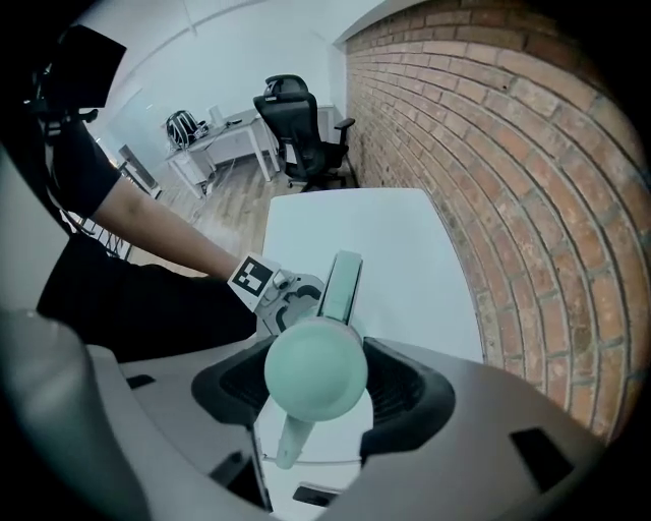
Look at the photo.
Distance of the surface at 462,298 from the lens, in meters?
0.340 meters.
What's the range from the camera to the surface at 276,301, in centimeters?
That's 28.1 centimeters.
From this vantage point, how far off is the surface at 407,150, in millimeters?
I'd say 563 millimeters.
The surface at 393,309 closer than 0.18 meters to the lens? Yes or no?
No.
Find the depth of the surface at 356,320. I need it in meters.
It's about 0.352 meters away.
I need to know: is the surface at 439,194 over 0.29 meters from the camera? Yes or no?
Yes.
